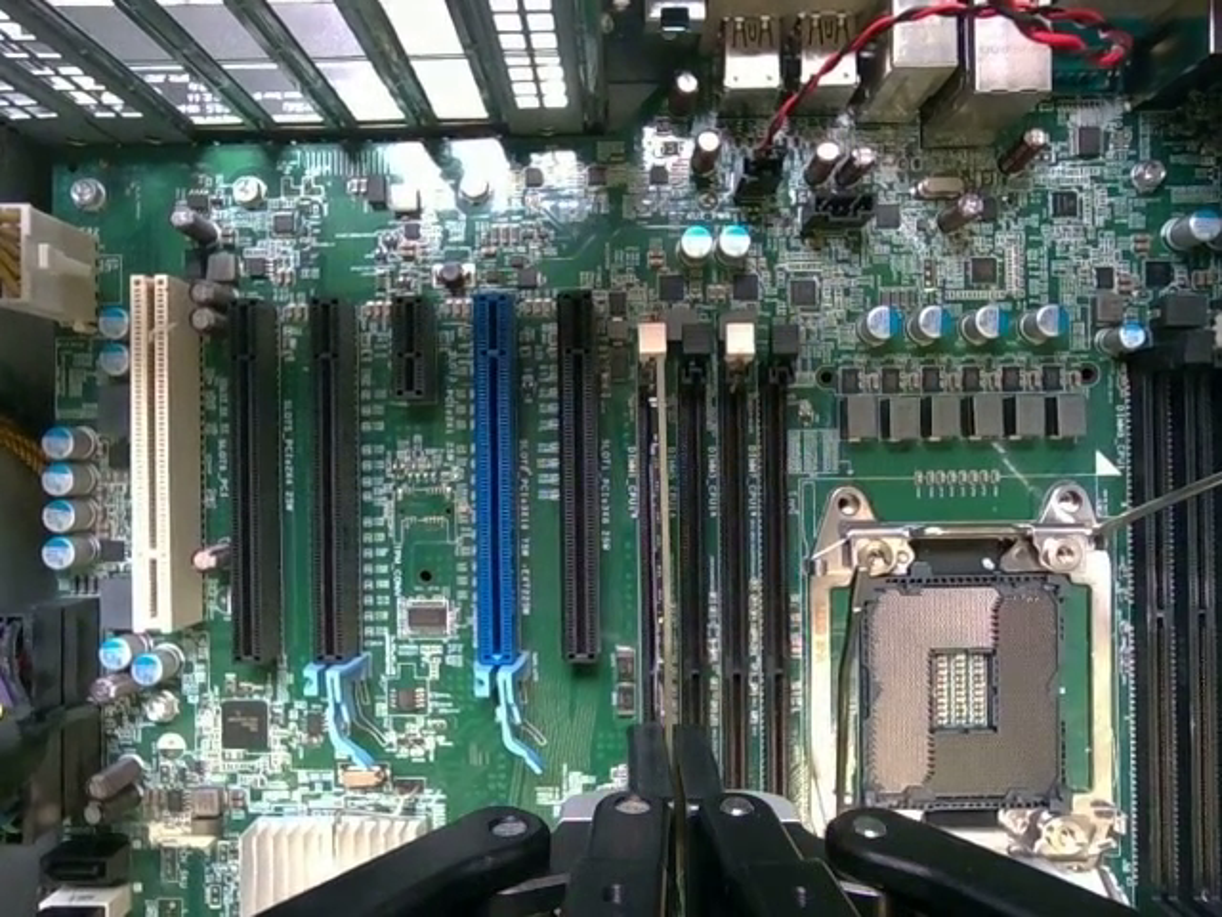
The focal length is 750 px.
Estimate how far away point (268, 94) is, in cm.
17.3
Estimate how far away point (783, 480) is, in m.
0.189
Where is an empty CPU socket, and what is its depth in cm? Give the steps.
Pixel: (955, 688)
Endpoints: (959, 577), (962, 806)
Span in pixels = sqrt((962 - 959)^2 + (806 - 577)^2) = 229 px
True span: about 5.8 cm
Depth = focal length * true span / span in pixels = 750 * 5.8 / 229 = 19.0 cm
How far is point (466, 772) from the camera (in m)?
0.191
